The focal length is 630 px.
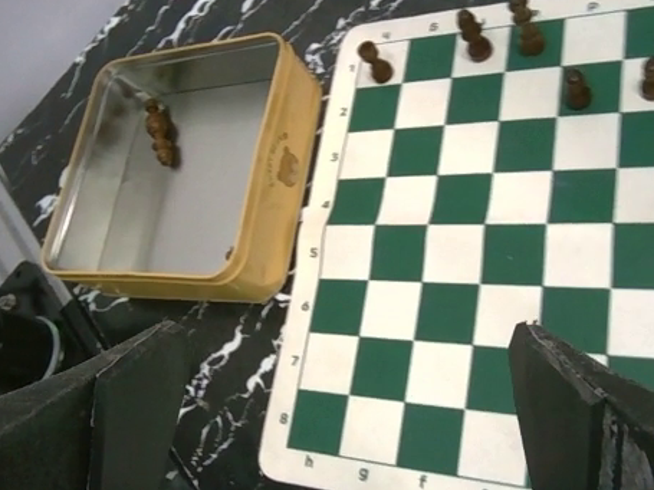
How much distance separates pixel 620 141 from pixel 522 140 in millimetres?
58

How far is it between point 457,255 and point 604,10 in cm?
18.5

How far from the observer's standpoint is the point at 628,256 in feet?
1.081

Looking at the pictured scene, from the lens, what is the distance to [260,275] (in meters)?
0.414

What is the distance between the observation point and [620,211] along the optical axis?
340 millimetres

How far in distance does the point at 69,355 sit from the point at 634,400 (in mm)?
484

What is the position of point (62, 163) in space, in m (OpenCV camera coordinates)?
(-0.245, -0.076, 0.603)

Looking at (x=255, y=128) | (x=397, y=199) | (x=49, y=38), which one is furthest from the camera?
(x=49, y=38)

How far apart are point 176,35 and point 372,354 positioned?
14.65 inches

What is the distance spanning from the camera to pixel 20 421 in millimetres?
86

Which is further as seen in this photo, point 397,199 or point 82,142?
point 82,142

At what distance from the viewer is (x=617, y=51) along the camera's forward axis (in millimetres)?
375

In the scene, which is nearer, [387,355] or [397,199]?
[387,355]

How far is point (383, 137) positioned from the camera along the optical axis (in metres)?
0.437

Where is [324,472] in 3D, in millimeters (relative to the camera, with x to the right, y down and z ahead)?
(-1, 137, 372)

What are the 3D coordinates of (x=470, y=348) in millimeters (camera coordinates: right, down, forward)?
(84, 60, 355)

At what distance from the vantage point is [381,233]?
409 mm

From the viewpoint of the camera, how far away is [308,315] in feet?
1.362

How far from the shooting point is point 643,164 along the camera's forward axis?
34.3 cm

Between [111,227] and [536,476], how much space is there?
1.521 ft

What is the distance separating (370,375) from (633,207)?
0.182 meters

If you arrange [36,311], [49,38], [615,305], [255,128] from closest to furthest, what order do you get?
[615,305] < [255,128] < [36,311] < [49,38]

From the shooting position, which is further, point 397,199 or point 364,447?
point 397,199
